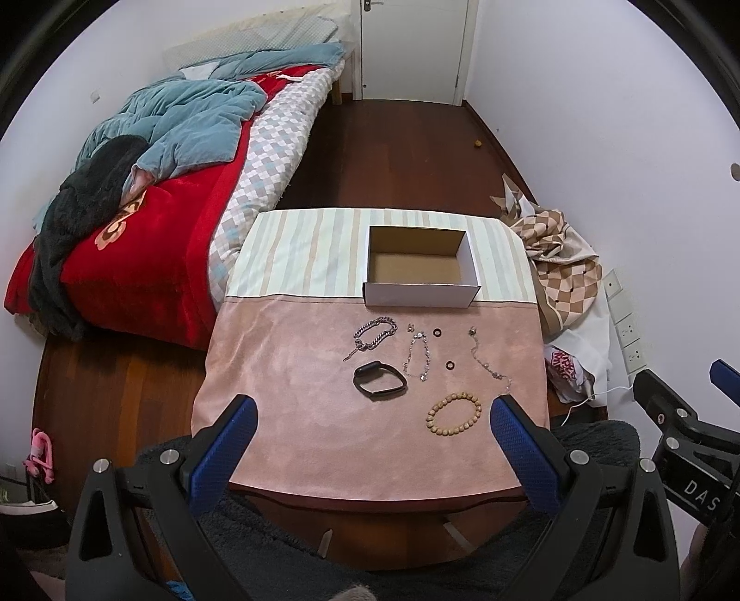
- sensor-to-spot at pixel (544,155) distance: 1014 millimetres
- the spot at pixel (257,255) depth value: 515 millimetres
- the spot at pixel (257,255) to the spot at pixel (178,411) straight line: 665 millimetres
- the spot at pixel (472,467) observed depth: 348 millimetres
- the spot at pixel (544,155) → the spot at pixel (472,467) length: 1360 millimetres
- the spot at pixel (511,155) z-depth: 1340 millimetres
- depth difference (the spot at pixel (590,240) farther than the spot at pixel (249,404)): 711 millimetres
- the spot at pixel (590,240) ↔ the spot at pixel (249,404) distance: 1166 millimetres
